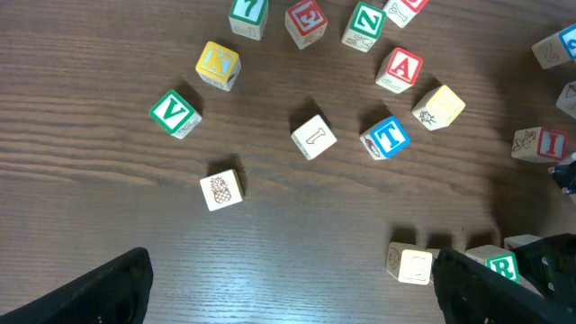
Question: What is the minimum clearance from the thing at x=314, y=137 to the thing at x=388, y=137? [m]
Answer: 0.030

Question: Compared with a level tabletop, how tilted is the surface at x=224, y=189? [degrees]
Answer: 1

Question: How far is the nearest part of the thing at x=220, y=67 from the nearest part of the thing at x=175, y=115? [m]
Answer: 0.026

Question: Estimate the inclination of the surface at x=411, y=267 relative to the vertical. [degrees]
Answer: 90

